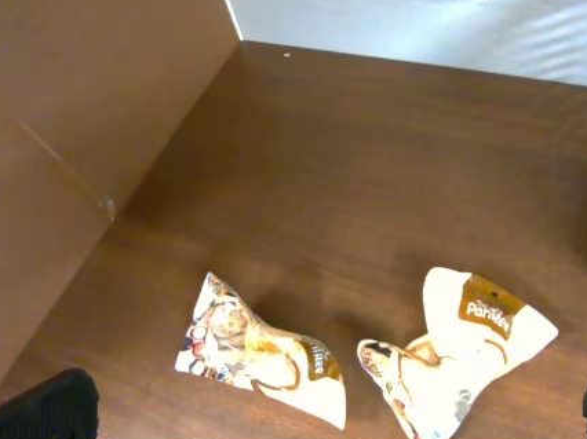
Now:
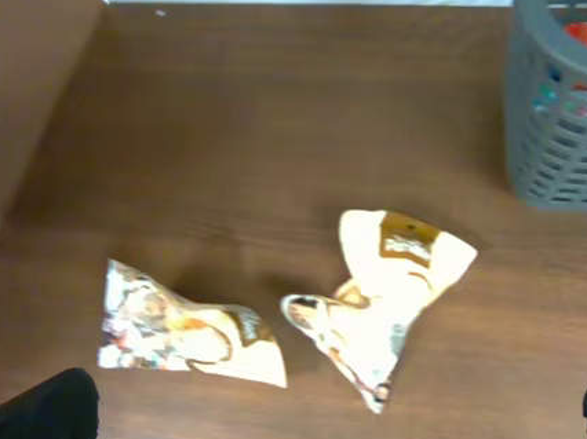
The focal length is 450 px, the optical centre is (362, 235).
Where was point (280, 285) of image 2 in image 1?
[355, 326]
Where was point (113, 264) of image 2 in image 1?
[208, 276]
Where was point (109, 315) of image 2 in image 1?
[193, 322]
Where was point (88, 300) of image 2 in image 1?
[177, 304]
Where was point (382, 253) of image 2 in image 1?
[461, 315]
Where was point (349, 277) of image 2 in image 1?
[424, 332]
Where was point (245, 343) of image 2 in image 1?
[312, 376]
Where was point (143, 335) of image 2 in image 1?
[220, 347]
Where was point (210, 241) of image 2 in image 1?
[295, 270]
